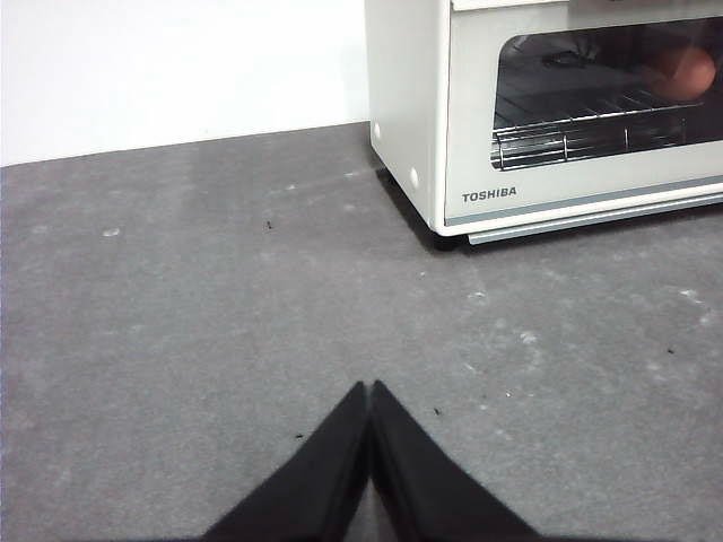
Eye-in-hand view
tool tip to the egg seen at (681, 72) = 36.0 centimetres
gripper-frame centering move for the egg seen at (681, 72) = 21.6 centimetres right and 7.5 centimetres up
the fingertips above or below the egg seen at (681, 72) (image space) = below
